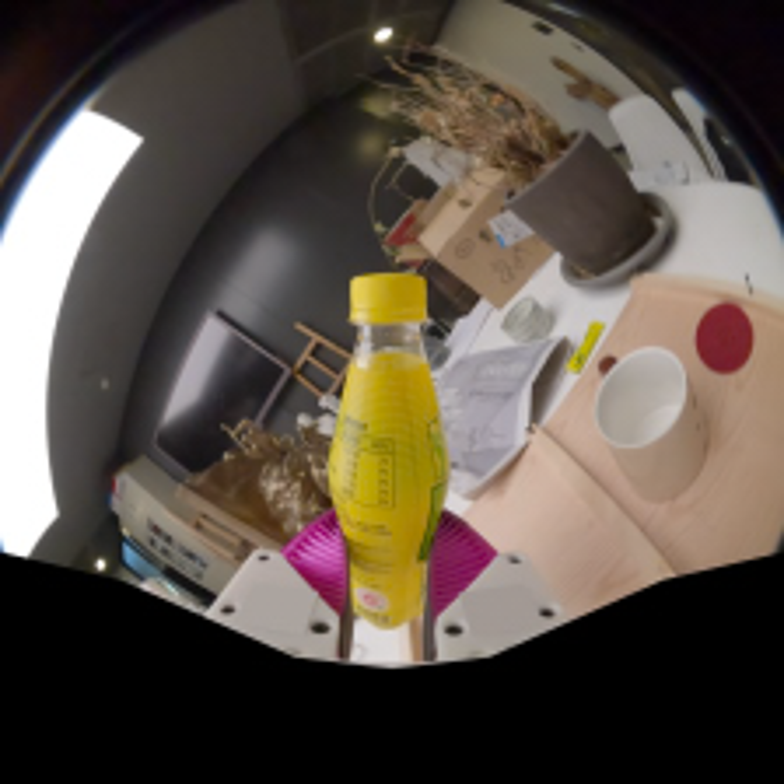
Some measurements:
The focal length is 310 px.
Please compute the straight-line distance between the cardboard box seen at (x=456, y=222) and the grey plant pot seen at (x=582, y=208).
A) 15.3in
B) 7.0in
A
